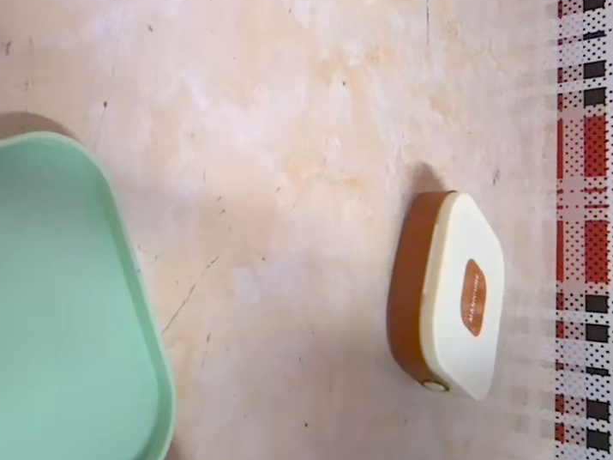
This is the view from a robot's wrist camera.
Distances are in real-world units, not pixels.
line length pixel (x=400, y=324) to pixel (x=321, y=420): 80 mm
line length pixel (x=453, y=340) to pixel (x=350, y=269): 84 mm
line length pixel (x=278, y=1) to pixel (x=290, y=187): 79 mm
